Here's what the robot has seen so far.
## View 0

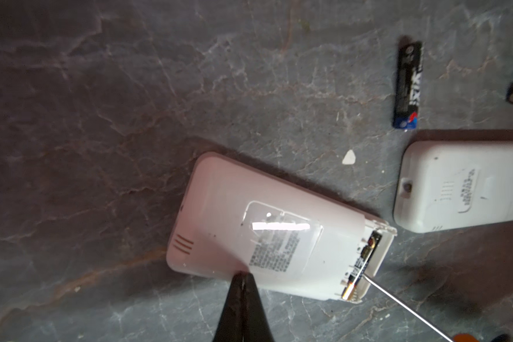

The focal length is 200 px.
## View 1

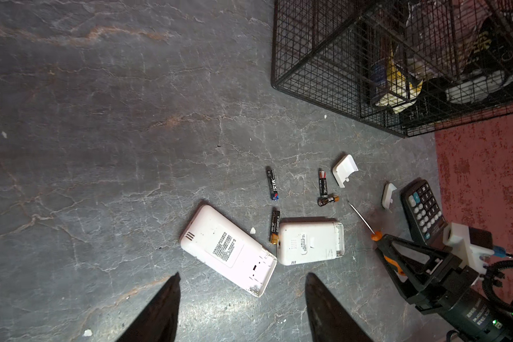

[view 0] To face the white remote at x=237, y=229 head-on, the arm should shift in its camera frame up.
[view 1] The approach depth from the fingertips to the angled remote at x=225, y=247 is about 11.1 centimetres.
